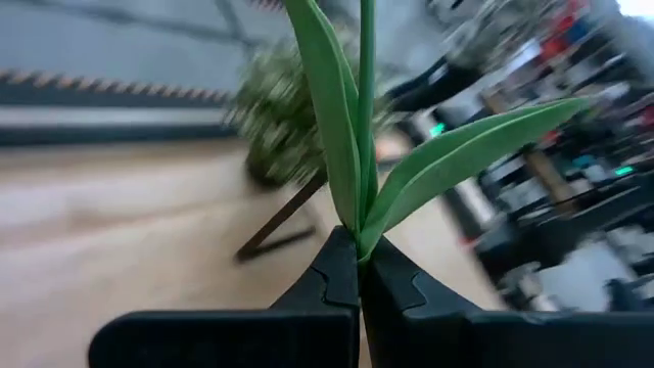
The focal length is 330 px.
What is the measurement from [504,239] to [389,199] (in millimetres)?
714

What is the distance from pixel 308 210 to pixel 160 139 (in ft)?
0.701

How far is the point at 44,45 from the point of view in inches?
51.77

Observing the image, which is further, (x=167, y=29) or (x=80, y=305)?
(x=167, y=29)

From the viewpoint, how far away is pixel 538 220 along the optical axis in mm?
641

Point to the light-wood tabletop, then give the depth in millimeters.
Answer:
[112,225], 320 millimeters

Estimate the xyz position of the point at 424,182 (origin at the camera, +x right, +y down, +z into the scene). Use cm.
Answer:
(2.9, -0.1, 10.1)

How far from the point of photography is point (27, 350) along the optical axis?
9.54 inches

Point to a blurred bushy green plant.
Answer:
[278,118]

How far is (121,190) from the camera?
1.121 feet

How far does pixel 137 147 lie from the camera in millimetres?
377

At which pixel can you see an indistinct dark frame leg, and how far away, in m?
[281,220], 0.320 m

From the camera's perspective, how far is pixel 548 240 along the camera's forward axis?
0.626 m

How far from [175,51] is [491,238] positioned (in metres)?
1.736

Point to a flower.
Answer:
(364, 112)

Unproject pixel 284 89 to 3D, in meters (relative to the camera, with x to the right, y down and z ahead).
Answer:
(-0.042, -0.091, 0.309)

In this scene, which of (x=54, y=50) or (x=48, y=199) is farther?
(x=54, y=50)

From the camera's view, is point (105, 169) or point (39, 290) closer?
point (39, 290)

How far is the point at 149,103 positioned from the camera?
0.415 metres

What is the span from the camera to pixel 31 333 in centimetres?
24.8

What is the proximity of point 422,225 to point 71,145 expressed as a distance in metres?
0.548
